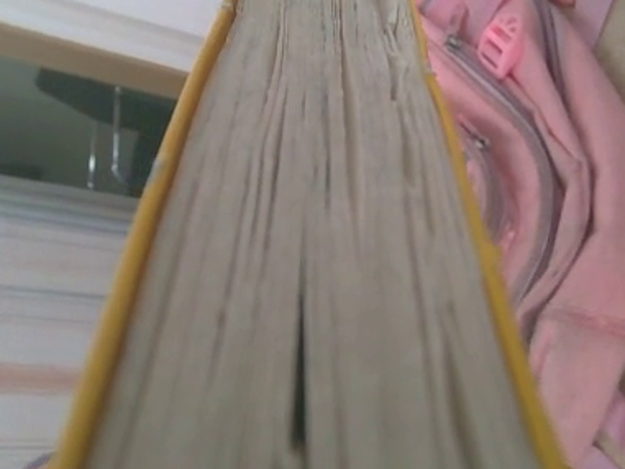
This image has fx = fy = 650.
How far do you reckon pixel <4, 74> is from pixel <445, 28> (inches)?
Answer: 103.2 in.
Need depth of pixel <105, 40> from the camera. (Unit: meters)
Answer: 0.761 m.
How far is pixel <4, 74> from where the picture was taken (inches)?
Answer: 103.4 in.
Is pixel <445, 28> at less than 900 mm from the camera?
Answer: Yes.
